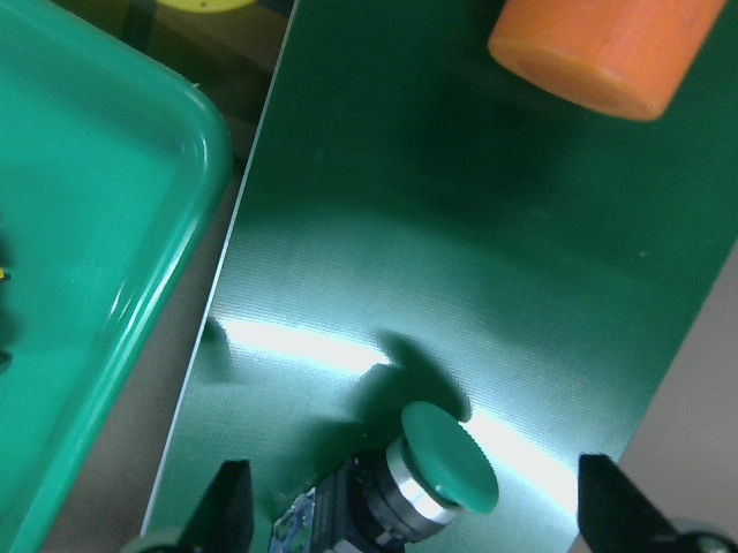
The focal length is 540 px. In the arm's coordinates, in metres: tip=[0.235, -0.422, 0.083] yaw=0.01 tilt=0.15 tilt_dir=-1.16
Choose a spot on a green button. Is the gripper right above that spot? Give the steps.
Green button: pixel (446, 457)
Where the gripper would land: (410, 469)
Error right in the picture ≈ 0.009 m
Error up in the picture ≈ 0.009 m
Picture right, in the arm's axes = (cos(yaw), sin(yaw)) = (cos(0.01), sin(0.01)) = (1.000, 0.010)
Picture up, in the arm's axes = (-sin(yaw), cos(yaw)) = (-0.010, 1.000)
Move = error right * picture right + error up * picture up = 0.009 * (1.000, 0.010) + 0.009 * (-0.010, 1.000) = (0.009, 0.009) m
New position = tip + move = (0.235, -0.422) + (0.009, 0.009) = (0.244, -0.413) m
Distance to move = sqrt(0.009^2 + 0.009^2) = 0.013 m
Lined up (within 0.02 m)? 0.013 < 0.02, so yes
